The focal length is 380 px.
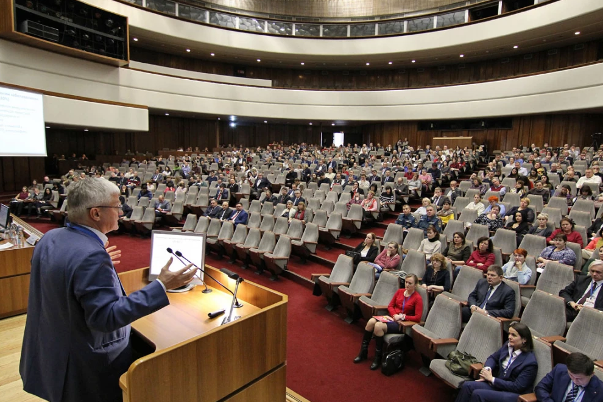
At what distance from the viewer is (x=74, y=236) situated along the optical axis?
1.29 meters

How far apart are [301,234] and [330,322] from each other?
2.10 meters

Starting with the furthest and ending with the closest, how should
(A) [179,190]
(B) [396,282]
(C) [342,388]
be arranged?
(A) [179,190] > (B) [396,282] > (C) [342,388]

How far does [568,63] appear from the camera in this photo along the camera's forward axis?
12.4 metres

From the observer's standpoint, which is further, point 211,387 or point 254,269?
point 254,269

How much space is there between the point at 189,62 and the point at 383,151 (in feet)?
30.4

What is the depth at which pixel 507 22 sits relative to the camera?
12.0 meters

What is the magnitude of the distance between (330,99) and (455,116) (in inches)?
206

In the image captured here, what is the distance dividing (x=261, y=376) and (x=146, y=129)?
12.4m

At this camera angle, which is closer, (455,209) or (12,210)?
(455,209)

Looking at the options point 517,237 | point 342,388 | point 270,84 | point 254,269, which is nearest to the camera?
point 342,388

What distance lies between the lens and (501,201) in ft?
20.7

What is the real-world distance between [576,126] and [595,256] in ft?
33.4

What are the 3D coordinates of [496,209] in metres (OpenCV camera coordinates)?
(2.80, 0.13, 5.35)

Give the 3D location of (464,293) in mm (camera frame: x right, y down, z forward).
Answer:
(1639, 935, 3753)

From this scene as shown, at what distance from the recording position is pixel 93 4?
11349 mm

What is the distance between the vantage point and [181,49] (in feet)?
50.6

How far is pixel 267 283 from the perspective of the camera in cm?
524

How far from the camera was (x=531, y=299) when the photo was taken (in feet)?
10.4

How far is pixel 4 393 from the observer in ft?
8.06

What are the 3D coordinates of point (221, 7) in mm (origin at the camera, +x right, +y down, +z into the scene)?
(-3438, -8329, 16273)

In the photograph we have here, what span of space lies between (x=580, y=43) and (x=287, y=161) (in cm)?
1025

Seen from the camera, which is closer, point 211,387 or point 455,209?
point 211,387
